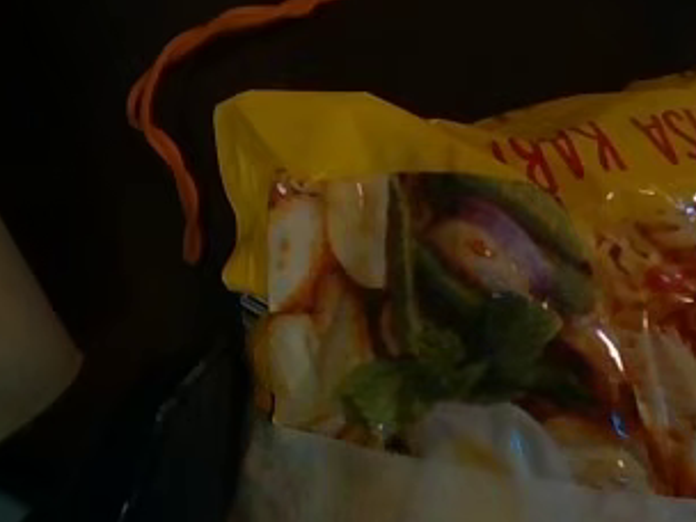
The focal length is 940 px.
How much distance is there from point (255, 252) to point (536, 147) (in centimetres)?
3.0

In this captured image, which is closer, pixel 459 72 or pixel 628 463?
pixel 628 463

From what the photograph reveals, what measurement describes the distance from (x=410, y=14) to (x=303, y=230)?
0.168 ft

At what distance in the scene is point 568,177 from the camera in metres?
0.09

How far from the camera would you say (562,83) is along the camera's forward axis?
0.13m

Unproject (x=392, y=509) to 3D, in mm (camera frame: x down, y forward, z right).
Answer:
(23, 87, 4)

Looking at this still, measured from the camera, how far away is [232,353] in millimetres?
100

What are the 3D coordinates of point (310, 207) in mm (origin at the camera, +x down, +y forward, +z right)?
(-5, 94, -4)

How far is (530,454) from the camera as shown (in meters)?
0.08

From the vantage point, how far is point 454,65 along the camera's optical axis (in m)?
0.13

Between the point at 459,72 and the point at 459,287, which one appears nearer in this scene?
the point at 459,287

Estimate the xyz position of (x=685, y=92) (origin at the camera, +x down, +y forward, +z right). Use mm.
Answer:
(-18, 97, 36)

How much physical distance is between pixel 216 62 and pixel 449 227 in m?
0.06

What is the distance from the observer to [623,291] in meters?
0.08

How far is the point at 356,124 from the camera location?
9.4cm

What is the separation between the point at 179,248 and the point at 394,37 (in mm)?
43

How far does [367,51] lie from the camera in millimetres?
133

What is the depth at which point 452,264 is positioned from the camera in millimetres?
87

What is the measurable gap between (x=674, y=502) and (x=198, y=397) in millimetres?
45
